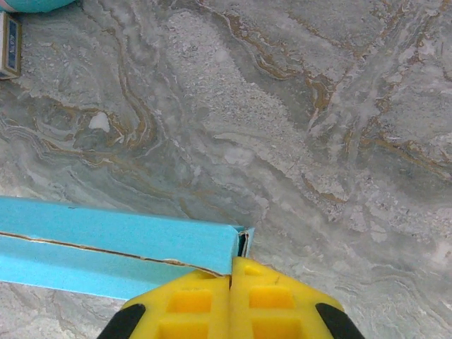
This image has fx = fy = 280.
I need the distance between the fingertips and the box at pixel x=116, y=254. Answer: roughly 4.0 cm
